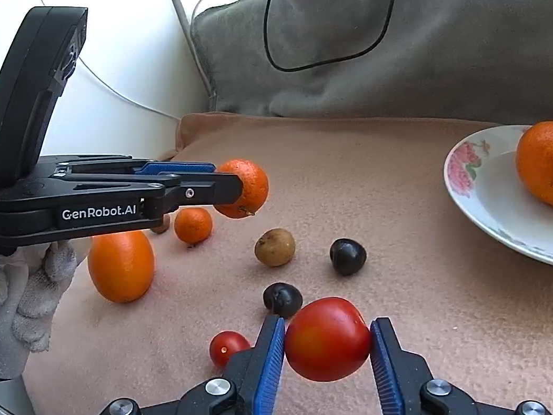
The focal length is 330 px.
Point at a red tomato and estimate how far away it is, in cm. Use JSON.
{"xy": [328, 337], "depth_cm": 10.6}
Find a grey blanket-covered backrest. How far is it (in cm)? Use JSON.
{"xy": [501, 40], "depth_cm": 21.5}
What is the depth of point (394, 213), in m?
0.250
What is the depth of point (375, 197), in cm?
26.8
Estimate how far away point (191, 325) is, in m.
0.211
